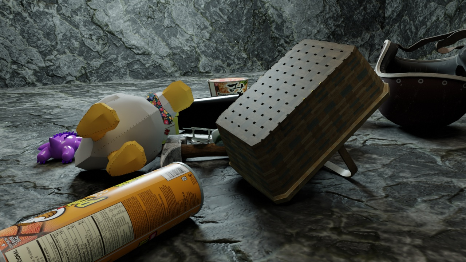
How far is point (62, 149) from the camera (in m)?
0.693
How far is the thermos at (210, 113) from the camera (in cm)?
87.6
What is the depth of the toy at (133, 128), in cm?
62.8
